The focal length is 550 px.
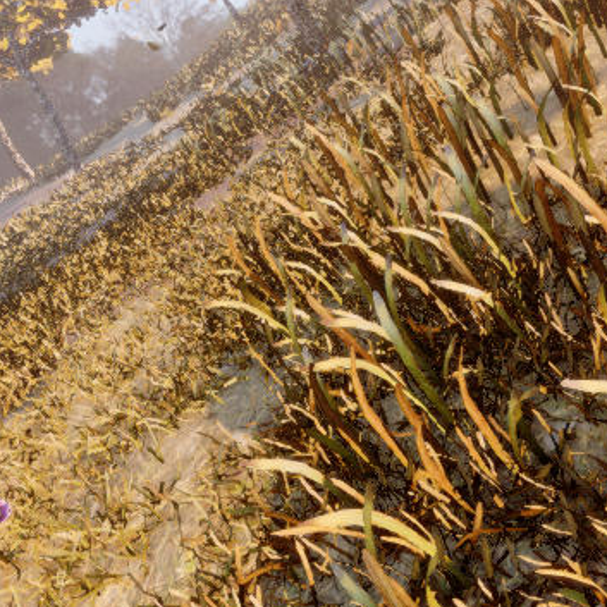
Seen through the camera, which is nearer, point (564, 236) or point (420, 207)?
point (564, 236)

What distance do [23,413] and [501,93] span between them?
8.47 m

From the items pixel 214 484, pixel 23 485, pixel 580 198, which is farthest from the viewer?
pixel 23 485

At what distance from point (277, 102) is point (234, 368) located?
1047 centimetres

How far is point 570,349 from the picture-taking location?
116 inches

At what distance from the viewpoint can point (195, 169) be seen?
14.8 meters

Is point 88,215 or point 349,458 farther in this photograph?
point 88,215

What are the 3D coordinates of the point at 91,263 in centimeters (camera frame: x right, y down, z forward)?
(-423, -88, 1160)

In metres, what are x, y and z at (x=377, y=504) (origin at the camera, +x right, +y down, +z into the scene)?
(0.48, 1.24, 3.58)

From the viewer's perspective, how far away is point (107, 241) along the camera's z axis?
43.9 ft

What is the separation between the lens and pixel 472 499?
2.89m

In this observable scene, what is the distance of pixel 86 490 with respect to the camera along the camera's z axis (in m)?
6.21

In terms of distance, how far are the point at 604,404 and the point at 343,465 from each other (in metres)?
1.68

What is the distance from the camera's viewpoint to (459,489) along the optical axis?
3074 mm

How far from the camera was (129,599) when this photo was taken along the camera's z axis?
4.52 meters

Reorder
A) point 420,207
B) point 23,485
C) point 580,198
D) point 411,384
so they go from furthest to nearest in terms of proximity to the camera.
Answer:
point 23,485 → point 420,207 → point 411,384 → point 580,198

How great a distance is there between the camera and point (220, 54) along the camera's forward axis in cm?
3670

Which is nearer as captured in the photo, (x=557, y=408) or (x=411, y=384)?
(x=557, y=408)

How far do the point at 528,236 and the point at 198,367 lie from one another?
12.4 feet

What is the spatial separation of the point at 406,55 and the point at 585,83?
807cm

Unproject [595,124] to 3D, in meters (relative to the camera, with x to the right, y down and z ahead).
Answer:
(2.96, -1.81, 5.13)

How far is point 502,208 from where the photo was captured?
14.9 feet

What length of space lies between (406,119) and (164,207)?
26.6 feet
